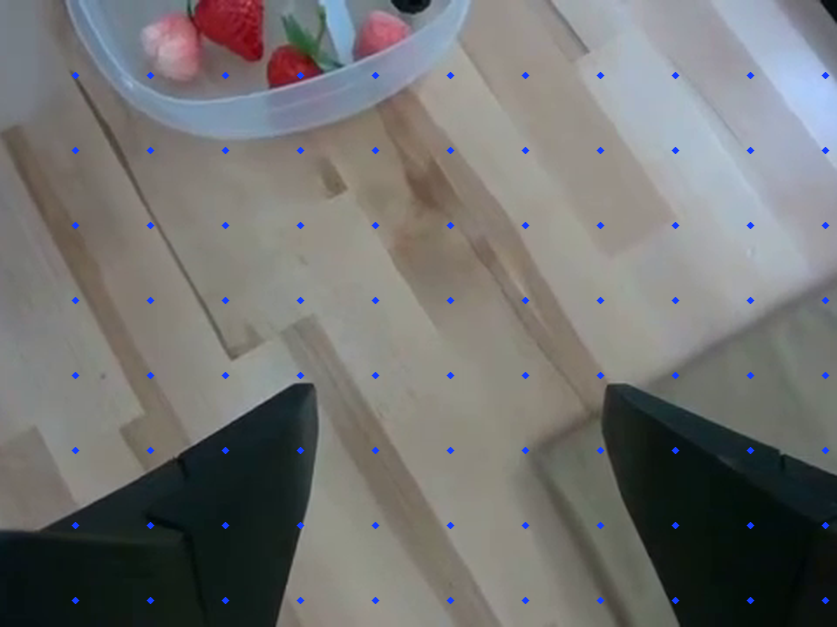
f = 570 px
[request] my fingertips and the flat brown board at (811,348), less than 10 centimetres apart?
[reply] nope
